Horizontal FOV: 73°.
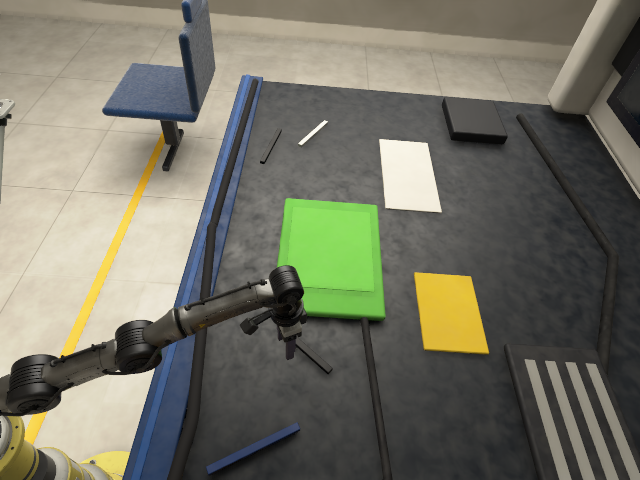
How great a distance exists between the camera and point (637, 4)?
1609mm

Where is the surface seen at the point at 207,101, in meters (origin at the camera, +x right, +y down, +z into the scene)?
(-0.840, -1.034, 3.245)

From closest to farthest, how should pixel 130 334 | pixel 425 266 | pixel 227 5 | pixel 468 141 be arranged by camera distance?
pixel 130 334 < pixel 425 266 < pixel 468 141 < pixel 227 5

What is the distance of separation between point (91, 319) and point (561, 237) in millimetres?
1999

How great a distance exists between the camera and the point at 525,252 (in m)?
1.437

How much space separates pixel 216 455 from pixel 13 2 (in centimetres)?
455.7

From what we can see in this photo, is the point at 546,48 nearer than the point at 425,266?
No

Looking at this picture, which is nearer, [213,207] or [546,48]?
[213,207]

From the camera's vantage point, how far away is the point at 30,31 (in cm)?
373.9

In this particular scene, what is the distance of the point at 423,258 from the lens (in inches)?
54.66

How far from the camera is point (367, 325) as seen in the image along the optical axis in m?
1.193

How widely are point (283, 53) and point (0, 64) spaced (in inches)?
87.30

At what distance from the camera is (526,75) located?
386.9 centimetres

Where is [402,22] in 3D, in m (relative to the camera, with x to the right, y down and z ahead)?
(0.728, -1.919, 3.835)

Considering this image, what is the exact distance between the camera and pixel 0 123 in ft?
2.806

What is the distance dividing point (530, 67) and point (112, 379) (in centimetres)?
413.6

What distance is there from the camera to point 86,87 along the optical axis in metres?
3.249

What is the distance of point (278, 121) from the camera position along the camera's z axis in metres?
1.816

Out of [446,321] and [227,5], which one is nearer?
[446,321]

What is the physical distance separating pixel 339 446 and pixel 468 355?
430 mm

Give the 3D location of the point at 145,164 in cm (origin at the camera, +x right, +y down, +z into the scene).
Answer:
(-110.0, -47.6, 274.1)

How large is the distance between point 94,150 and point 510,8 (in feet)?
11.505

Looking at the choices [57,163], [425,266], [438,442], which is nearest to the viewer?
[438,442]
